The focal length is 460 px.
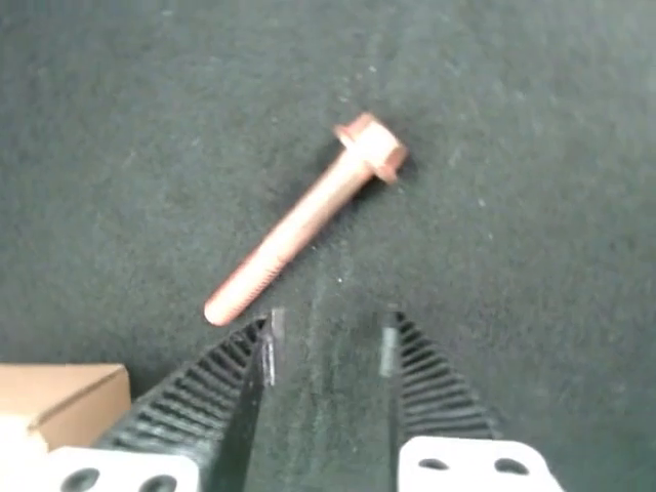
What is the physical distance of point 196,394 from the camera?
0.09 m

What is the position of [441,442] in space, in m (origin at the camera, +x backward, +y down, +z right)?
(-0.075, 0.033, 0.019)

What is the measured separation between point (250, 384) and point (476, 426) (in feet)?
0.16

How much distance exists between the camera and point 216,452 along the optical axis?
0.259 feet

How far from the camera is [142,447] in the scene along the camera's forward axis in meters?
0.08

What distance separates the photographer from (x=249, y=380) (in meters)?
0.10

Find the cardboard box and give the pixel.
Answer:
(62, 405)

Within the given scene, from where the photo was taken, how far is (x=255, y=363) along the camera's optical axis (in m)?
0.11

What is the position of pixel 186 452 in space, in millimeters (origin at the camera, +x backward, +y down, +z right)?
(-78, 36, -22)

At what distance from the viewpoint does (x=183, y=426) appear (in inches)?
3.27

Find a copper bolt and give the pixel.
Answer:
(306, 220)

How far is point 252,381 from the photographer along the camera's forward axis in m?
0.11

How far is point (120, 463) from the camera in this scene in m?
0.07

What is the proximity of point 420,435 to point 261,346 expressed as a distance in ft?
0.15
